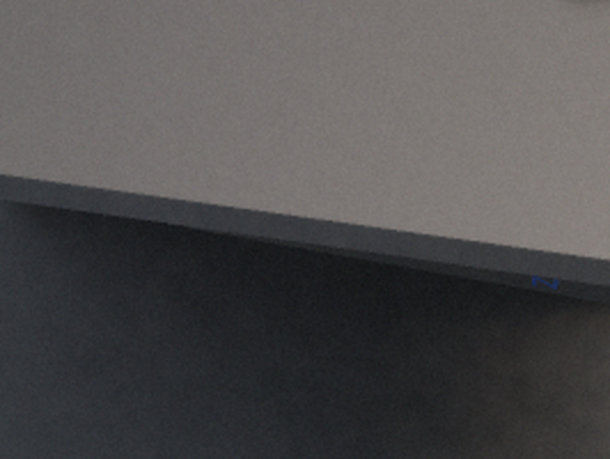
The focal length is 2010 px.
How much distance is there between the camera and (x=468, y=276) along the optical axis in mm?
609

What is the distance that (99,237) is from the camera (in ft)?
2.054

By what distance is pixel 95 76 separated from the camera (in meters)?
0.340

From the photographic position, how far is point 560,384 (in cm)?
58.8
